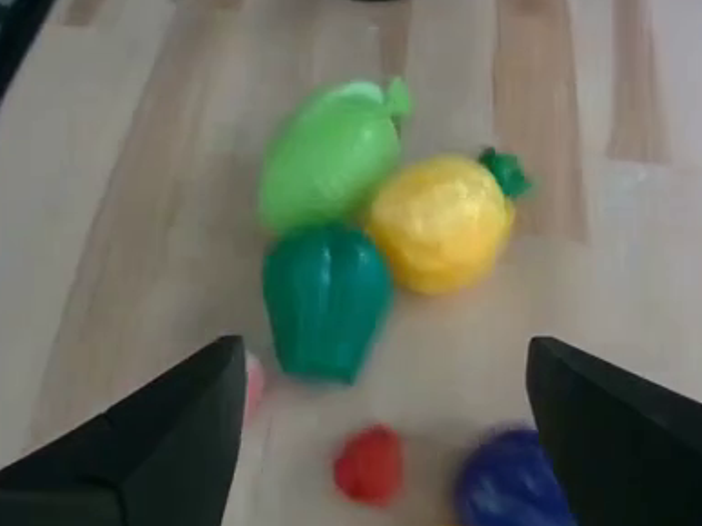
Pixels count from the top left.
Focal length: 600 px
Query: Two boxes are each made to snugly fit one item, the red ball or the dark green pepper at [327, 287]. Which box is made for the red ball, the bigger box or the smaller box?
Result: the smaller box
Query: To crop the red ball out of the photo while keeping the dark green pepper at [327, 287], which edge should you trim from: bottom or top?
Result: bottom
Query: Claim one: the red ball is bigger than the dark green pepper at [327, 287]. Claim two: the dark green pepper at [327, 287] is bigger than the red ball. Which claim is false, claim two or claim one?
Result: claim one
